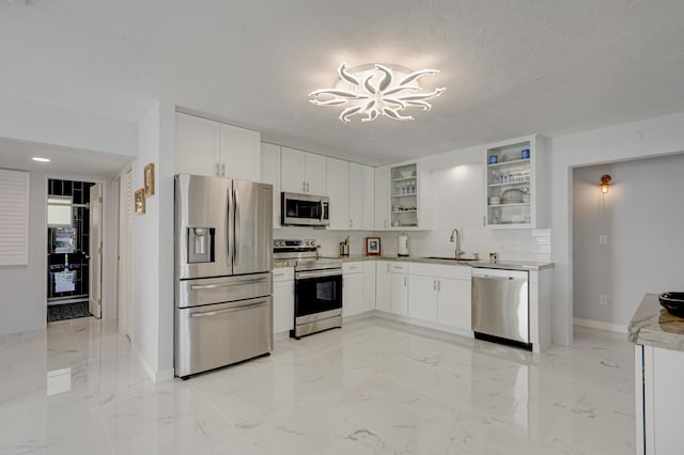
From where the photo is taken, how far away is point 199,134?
10.9ft

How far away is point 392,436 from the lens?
2.13 m

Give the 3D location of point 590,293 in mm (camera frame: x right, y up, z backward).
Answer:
(3296, -872, -4590)

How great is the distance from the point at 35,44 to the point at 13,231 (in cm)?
339

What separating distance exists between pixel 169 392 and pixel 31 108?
2.68m

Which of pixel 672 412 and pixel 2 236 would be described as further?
pixel 2 236

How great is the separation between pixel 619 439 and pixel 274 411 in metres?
2.17

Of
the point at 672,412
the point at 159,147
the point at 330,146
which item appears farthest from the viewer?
the point at 330,146

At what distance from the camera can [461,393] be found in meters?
2.71

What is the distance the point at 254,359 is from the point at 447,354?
6.47 ft

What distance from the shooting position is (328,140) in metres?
4.21

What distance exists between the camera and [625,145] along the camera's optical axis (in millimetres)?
3584

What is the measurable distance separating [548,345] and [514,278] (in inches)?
33.4

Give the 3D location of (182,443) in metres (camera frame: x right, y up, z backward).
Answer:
(-0.95, -1.29, -2.06)

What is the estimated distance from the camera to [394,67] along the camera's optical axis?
234 centimetres

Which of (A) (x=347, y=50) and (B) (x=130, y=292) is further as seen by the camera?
(B) (x=130, y=292)

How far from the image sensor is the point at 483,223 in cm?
443

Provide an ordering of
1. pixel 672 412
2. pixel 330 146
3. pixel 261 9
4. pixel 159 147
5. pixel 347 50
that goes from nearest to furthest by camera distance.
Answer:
1. pixel 672 412
2. pixel 261 9
3. pixel 347 50
4. pixel 159 147
5. pixel 330 146

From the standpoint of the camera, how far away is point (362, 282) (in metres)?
5.00

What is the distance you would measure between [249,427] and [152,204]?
2104 millimetres

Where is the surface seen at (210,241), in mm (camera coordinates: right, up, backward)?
(-1193, -130, -3127)

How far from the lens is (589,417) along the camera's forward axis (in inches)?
92.0

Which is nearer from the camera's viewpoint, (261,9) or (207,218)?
(261,9)
